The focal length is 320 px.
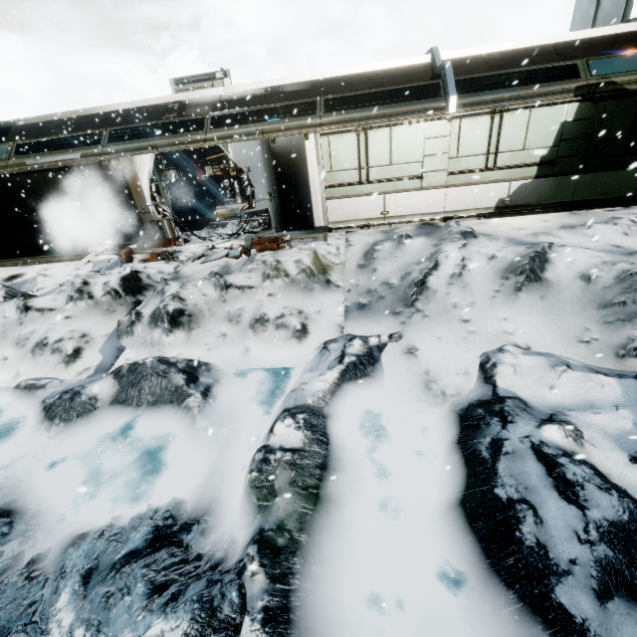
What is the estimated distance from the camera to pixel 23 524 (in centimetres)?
393

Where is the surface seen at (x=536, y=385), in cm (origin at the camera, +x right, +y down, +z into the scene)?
(331, 102, 482)

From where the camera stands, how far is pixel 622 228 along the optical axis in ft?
25.6

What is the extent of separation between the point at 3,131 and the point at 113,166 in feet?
21.2

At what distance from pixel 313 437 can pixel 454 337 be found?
10.9 ft

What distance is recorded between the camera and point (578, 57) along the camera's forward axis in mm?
9461

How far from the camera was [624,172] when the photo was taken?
8.93 meters

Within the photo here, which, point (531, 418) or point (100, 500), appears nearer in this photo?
point (531, 418)

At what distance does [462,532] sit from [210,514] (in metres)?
2.83

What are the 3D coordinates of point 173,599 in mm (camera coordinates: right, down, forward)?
(-1270, 2466, 2793)

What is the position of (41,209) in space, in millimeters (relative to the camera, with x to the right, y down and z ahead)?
(-9614, -3780, 11047)

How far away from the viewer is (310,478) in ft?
12.8

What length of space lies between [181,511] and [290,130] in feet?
32.1

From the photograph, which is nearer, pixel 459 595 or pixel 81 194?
pixel 459 595

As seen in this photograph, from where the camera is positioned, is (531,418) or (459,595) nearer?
(459,595)

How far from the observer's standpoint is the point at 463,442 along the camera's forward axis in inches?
163

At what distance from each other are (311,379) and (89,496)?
3.57m

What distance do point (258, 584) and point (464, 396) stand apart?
12.1 feet

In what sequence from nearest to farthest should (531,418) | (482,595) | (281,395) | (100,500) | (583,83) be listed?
(482,595) < (531,418) < (100,500) < (281,395) < (583,83)

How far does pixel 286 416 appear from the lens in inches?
183

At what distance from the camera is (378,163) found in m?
9.38

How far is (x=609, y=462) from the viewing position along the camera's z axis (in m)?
3.58

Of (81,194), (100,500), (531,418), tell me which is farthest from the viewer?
(81,194)
